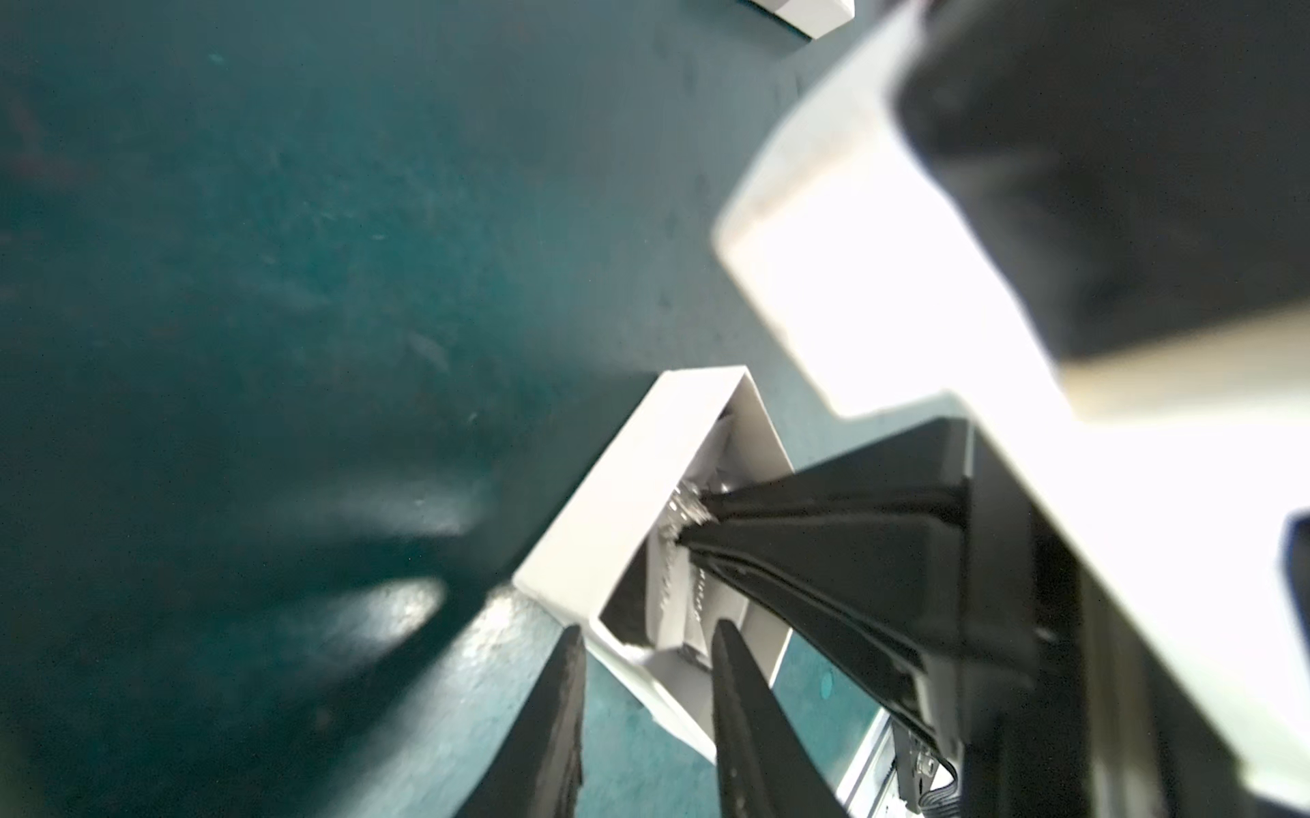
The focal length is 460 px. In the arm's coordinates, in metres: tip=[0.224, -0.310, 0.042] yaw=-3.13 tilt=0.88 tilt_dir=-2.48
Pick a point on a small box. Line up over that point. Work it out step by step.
Small box: at (698, 418)
Going straight down, the gripper lands at: (627, 641)
Error right in the image ≈ 0.028 m
Error up in the image ≈ 0.045 m
Image right, in the arm's axes = (cos(yaw), sin(yaw)) = (cos(-3.13), sin(-3.13)) = (-1.000, -0.012)
Image up, in the arm's axes = (-sin(yaw), cos(yaw)) = (0.012, -1.000)
Move = error right × image right + error up × image up = 0.028 × (-1.000, -0.012) + 0.045 × (0.012, -1.000) = (-0.027, -0.045) m
Target = tip + move = (0.224, -0.310) + (-0.027, -0.045) = (0.197, -0.355) m
Length of the move = √((-0.027)² + (-0.045)²) = 0.052 m
Lined up before moving (within 0.02 m)? 0.052 ≥ 0.02, so no
